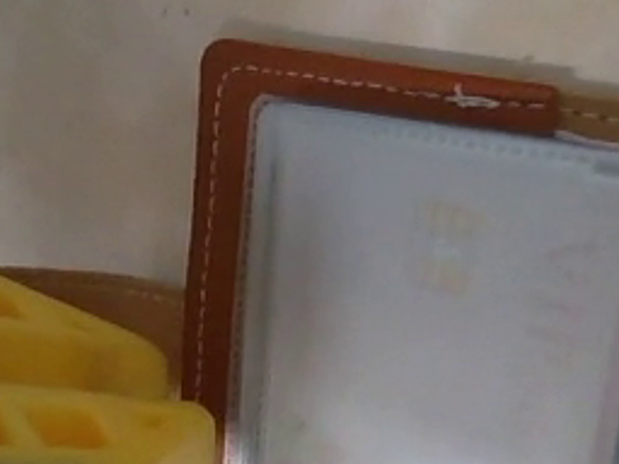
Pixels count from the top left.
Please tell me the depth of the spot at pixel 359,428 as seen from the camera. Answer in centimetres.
~13.4 centimetres
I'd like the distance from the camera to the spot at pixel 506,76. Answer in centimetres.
~12.6 centimetres
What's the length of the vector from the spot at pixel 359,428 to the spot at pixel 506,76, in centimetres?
~5.2 centimetres
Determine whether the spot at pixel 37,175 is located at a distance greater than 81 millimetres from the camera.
yep
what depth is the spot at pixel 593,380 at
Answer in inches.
~4.4 inches
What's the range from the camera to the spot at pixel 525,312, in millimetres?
~116 millimetres
